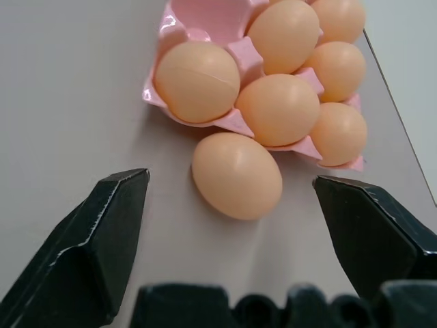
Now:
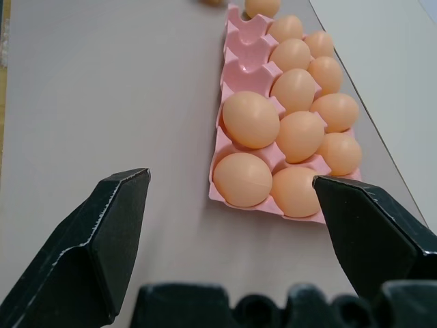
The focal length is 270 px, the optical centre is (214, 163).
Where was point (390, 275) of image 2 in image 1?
on the gripper
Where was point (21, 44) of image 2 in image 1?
out of view
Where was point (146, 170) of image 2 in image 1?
on the gripper
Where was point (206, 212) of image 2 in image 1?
[145, 130]
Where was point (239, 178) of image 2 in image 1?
[188, 70]
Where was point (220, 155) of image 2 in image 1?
[166, 43]
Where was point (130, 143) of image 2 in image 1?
[31, 19]
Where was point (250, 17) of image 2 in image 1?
out of view
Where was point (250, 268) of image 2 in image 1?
[201, 208]
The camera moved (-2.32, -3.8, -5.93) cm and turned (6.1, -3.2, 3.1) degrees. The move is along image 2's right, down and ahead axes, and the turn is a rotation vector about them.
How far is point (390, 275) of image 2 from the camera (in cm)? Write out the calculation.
Same point in image 1: it moves with the camera, so can't triangulate
Depth: about 6.4 cm
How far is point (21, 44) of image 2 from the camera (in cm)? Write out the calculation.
Same point in image 1: out of view, so can't triangulate
Depth: about 21.5 cm
